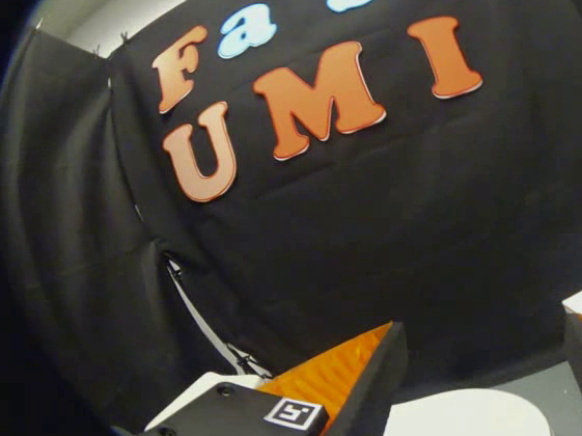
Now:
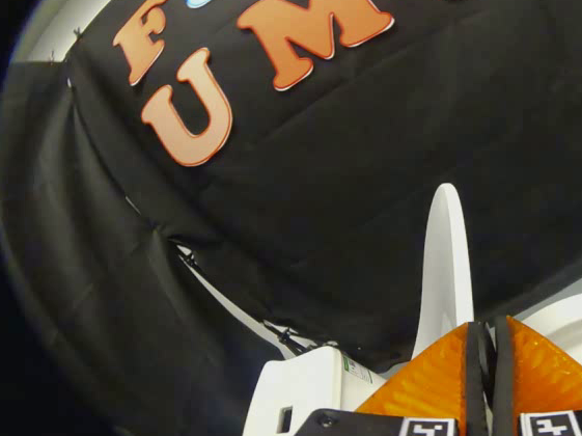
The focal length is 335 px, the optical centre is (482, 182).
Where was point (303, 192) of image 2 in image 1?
[281, 252]
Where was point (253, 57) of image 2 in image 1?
[261, 123]
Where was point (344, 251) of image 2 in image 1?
[308, 310]
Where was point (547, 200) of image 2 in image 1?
[507, 301]
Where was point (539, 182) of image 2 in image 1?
[501, 284]
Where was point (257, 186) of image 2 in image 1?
[243, 236]
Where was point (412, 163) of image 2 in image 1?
[381, 249]
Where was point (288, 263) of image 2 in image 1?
[258, 307]
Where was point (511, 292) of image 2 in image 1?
[461, 377]
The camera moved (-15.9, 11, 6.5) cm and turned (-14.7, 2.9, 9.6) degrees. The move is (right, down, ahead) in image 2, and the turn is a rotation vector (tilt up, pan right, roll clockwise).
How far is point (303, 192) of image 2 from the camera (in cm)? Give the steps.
Match in image 1: (281, 252)
Lens distortion: too large to triangulate
Depth ≈ 97.8 cm
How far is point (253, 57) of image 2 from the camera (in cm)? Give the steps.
Match in image 1: (261, 123)
Lens distortion: too large to triangulate
Depth ≈ 76.8 cm
